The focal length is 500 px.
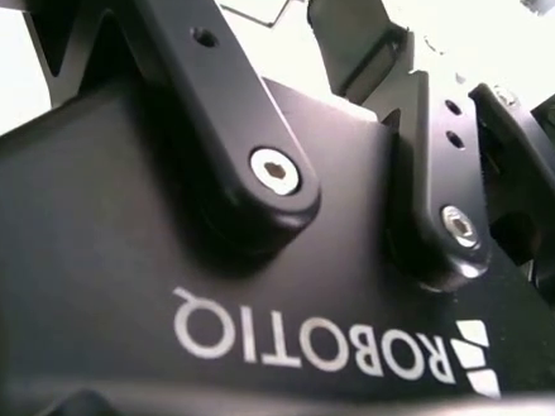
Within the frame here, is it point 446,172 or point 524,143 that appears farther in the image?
point 524,143

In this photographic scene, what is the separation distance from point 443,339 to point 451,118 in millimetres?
50

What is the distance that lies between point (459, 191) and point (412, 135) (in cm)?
1.6

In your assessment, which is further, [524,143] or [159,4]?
[524,143]

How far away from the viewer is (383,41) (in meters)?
0.137

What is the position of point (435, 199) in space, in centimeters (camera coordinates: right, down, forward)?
(2.7, -0.1, 8.7)

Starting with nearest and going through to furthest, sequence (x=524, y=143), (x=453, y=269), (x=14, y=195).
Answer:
1. (x=14, y=195)
2. (x=453, y=269)
3. (x=524, y=143)

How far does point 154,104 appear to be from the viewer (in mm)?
79

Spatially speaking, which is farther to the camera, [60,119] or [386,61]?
[386,61]

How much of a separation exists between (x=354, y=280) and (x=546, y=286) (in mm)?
58

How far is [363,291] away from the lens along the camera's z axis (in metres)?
0.078

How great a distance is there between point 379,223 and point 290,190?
0.95 inches

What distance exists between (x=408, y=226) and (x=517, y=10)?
0.119m

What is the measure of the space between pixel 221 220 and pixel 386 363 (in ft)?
0.103

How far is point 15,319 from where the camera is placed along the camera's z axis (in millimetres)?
52

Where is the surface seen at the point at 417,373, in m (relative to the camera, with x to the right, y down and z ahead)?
(0.021, 0.025, 0.074)

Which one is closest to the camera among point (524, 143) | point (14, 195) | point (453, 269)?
point (14, 195)

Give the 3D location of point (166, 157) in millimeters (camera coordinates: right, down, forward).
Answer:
(-16, -7, 74)

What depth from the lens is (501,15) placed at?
16.6 cm

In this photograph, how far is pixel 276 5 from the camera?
162mm

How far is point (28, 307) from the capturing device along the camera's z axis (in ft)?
0.173

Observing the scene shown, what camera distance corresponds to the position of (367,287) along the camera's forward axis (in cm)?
7.9

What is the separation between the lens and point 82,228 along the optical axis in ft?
0.201
